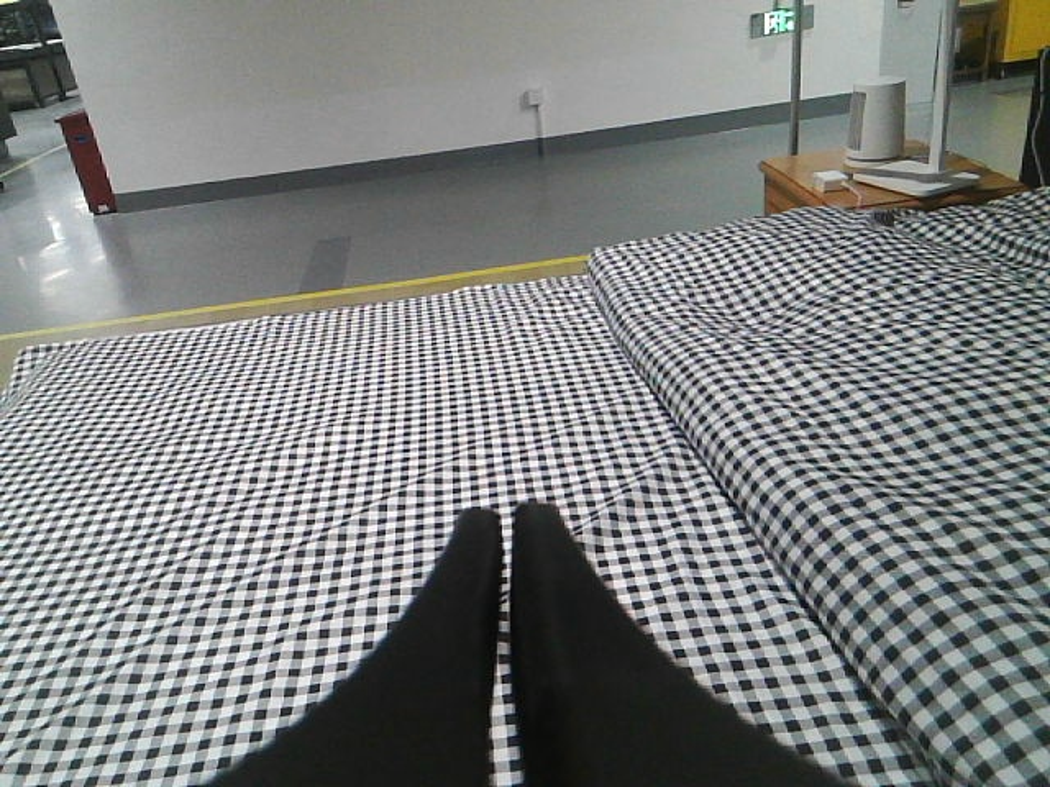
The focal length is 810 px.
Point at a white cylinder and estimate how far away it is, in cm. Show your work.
Position in the image: (876, 105)
Edges: (876, 77), (876, 159)
Apparent size = 159 − 77 = 82 px
Actual size ≈ 18.1 cm
Distance from the camera = focal length × actual size / apparent size = 810 × 18.1 / 82 = 178.8 cm
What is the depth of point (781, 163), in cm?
204.0
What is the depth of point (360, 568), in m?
0.822
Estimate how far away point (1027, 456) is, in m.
0.719
